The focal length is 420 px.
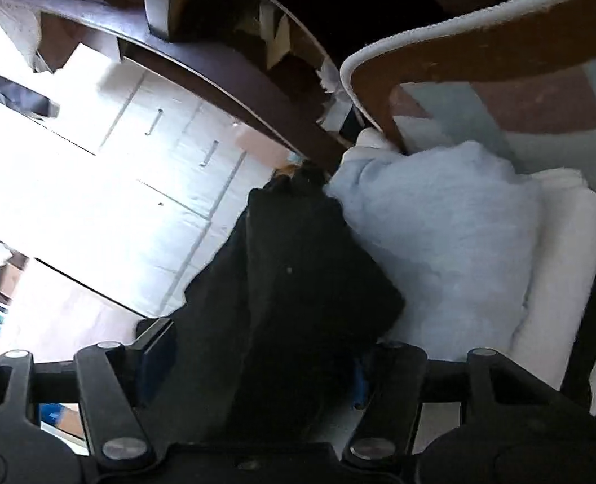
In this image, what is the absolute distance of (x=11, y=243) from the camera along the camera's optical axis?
1.106m

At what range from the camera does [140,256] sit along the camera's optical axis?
4.101 feet

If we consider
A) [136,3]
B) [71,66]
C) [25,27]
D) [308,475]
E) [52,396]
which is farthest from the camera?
[71,66]

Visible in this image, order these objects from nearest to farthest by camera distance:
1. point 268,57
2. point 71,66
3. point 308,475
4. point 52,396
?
point 308,475 < point 52,396 < point 268,57 < point 71,66

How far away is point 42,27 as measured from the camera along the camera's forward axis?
1.870 feet

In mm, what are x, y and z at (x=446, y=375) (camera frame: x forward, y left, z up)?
(88, -34, -30)

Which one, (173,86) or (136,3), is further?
(173,86)

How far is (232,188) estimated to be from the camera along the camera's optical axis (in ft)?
4.349

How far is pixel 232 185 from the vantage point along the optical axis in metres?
1.325

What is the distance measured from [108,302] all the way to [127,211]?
296 millimetres

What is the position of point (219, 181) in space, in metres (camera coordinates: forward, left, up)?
(1.310, 0.248, 0.192)

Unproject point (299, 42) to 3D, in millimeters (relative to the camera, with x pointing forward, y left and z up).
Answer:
(780, -10, 398)

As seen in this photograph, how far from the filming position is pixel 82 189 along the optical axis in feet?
3.839

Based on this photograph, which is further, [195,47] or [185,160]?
[185,160]

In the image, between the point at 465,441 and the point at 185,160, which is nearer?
the point at 465,441

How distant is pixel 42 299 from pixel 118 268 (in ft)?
0.914

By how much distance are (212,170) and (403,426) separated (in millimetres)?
1292

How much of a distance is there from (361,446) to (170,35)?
433 mm

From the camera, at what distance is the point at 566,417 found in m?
0.062

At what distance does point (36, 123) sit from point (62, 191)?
24.1cm

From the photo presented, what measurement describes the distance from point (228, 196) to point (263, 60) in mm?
553

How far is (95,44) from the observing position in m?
0.734

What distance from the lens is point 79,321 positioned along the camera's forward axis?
120.1cm
